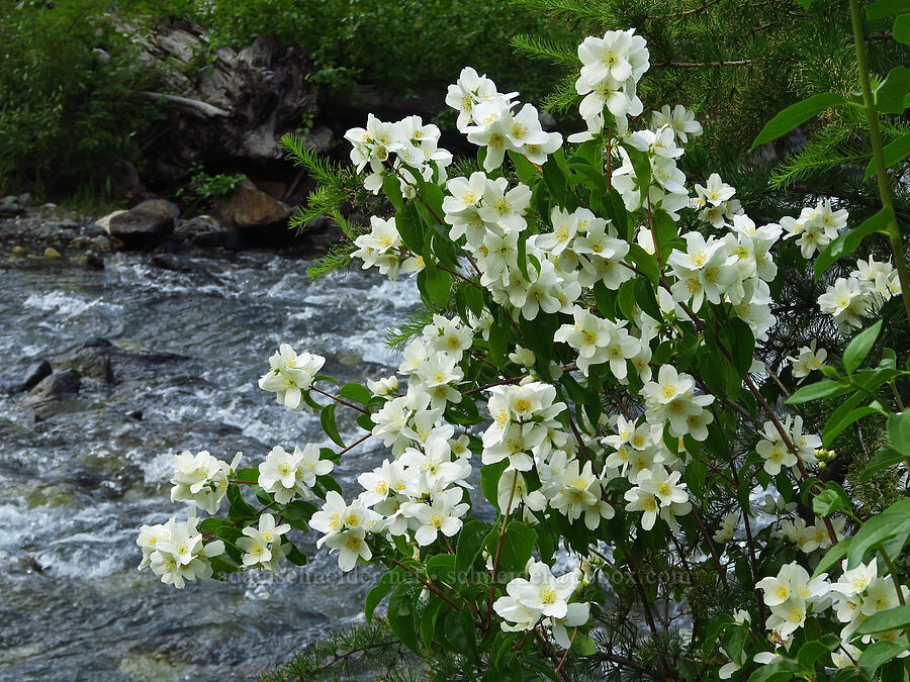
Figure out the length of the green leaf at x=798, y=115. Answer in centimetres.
5.8
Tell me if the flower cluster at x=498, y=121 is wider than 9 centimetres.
No
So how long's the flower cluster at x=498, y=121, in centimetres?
8.7
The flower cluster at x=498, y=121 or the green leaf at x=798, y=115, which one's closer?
green leaf
